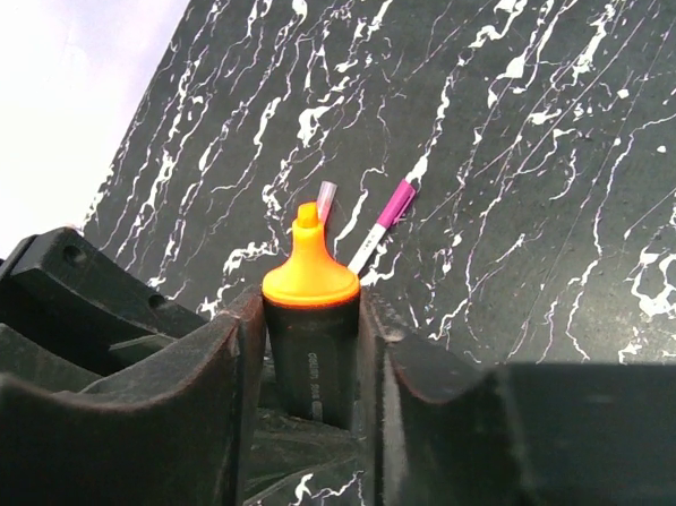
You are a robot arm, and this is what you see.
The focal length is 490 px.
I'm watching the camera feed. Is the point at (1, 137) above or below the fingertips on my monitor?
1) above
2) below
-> 1
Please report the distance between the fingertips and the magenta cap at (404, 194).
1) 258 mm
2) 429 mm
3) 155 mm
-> 1
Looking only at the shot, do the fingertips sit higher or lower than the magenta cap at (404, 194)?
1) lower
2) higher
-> 1
